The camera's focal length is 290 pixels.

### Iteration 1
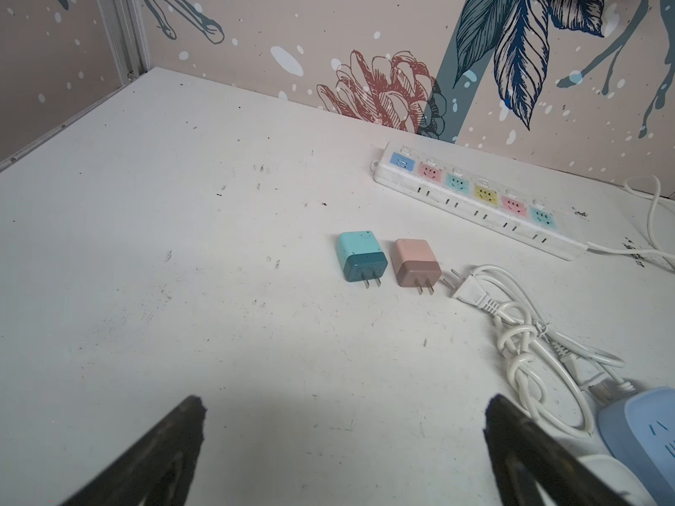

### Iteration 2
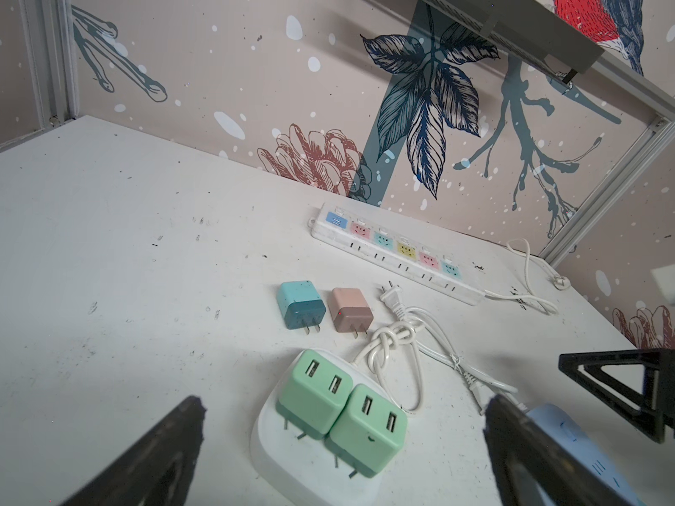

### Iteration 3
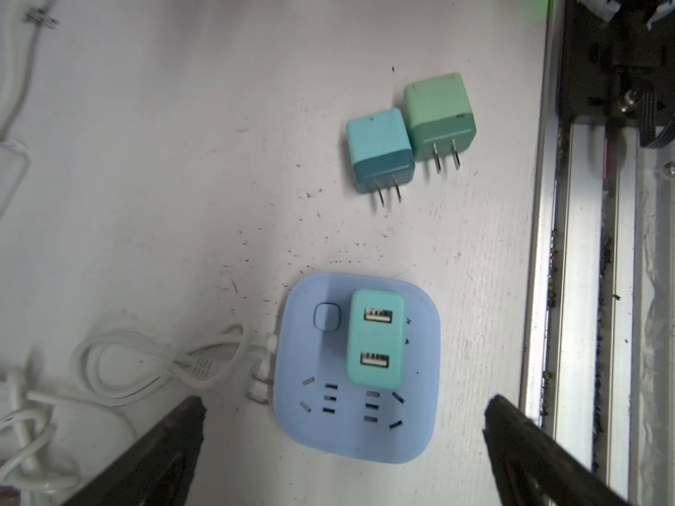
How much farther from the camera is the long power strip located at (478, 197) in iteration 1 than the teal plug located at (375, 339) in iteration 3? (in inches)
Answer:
10.7 in
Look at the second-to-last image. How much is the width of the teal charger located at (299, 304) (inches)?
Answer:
1.8 in
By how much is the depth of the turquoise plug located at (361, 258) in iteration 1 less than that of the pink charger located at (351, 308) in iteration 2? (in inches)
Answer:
1.7 in
